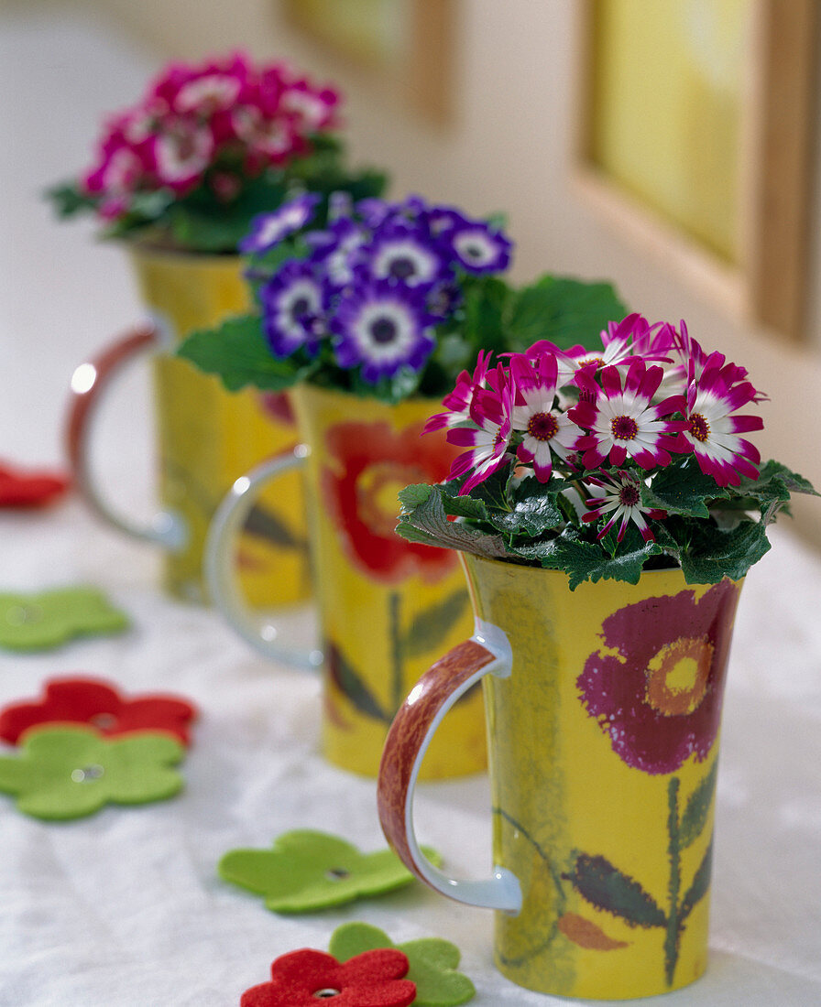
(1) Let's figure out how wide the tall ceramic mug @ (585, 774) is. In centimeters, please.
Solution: About 9.4 centimetres.
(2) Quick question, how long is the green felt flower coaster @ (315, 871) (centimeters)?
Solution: About 7.0 centimetres.
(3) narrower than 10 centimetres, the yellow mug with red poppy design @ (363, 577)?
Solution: Yep.
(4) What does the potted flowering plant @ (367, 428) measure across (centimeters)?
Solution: About 14.4 centimetres.
